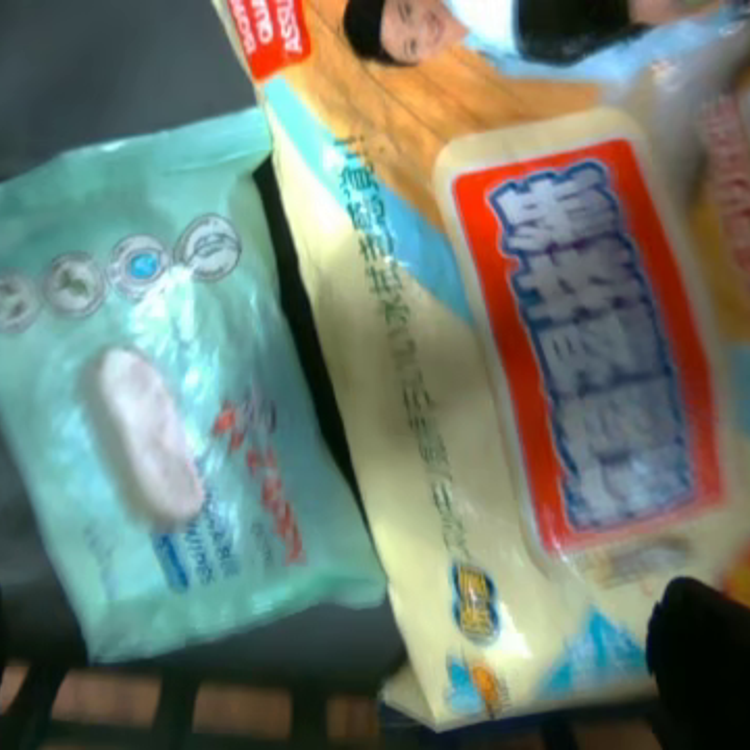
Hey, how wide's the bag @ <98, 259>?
68 mm.

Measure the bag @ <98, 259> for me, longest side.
117 mm.

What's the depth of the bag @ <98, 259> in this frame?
143 mm.

